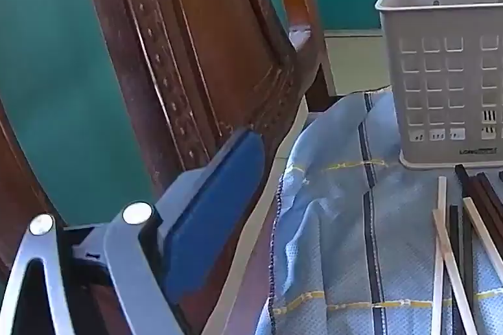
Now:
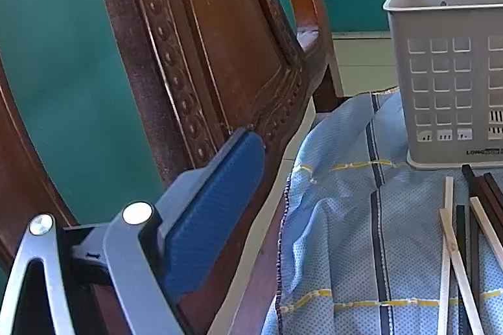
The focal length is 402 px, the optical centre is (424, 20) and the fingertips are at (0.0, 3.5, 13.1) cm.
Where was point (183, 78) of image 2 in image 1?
[173, 79]
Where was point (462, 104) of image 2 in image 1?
[455, 104]
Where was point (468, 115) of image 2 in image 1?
[461, 114]
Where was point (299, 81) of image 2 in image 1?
[291, 82]
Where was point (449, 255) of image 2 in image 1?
[442, 256]
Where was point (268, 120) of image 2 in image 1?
[259, 122]
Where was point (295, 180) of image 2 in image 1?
[288, 181]
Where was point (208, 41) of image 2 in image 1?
[198, 42]
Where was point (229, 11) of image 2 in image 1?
[219, 11]
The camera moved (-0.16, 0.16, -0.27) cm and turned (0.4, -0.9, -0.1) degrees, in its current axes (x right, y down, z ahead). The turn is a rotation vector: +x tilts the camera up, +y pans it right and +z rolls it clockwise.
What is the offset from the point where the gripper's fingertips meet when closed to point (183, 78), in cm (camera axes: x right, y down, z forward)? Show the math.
In image 1: (173, 79)
Lens distortion: too large to triangulate
Depth by eye: about 19.9 cm
Right of the camera: about -13.8 cm
Down from the camera: about 3.3 cm
From the fingertips = (right, down, depth) - fingertips = (-13.8, 3.3, 19.9) - (0.0, 3.5, 13.1) = (-13.8, -0.2, 6.8) cm
Between the fingers? no
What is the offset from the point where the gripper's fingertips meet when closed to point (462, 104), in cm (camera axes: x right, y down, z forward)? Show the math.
In image 1: (455, 104)
Lens distortion: small
Without the rotation = (455, 104) rotated by (-0.4, 0.9, 0.1) degrees = (461, 107)
Shift in y = 107 - 104 = 3 px, too small to triangulate
Depth by eye: about 34.7 cm
Right of the camera: about 3.3 cm
Down from the camera: about 7.4 cm
From the fingertips = (right, down, depth) - fingertips = (3.3, 7.4, 34.7) - (0.0, 3.5, 13.1) = (3.3, 3.9, 21.6) cm
Between the fingers? no
